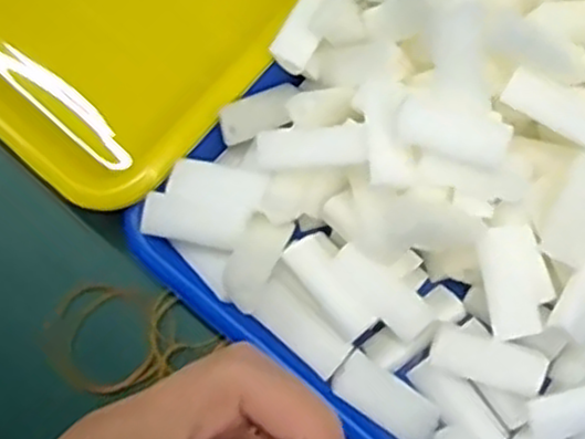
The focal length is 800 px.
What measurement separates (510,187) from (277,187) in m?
0.10

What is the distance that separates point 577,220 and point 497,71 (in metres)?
0.07

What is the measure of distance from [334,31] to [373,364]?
0.14m

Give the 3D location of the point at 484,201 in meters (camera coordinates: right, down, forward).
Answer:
(0.082, -0.008, 0.340)

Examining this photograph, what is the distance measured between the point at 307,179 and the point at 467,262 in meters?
0.08

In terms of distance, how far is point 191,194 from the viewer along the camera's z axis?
1.147ft

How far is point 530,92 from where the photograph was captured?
1.048ft

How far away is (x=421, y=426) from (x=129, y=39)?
34.7 cm

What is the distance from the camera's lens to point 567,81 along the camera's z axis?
0.32 m

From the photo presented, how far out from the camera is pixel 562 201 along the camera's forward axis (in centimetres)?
32.6

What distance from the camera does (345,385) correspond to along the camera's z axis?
1.101ft

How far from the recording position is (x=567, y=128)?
12.81 inches

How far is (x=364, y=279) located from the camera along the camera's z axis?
336 mm

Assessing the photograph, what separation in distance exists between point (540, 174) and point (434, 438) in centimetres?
11.7

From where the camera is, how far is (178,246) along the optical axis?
0.35 metres

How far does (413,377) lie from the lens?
1.142 feet

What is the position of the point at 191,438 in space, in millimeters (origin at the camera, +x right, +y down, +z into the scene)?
(-26, 57, 223)

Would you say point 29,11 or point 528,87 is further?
point 29,11

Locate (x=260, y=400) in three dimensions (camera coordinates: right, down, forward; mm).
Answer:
(-8, 48, 222)
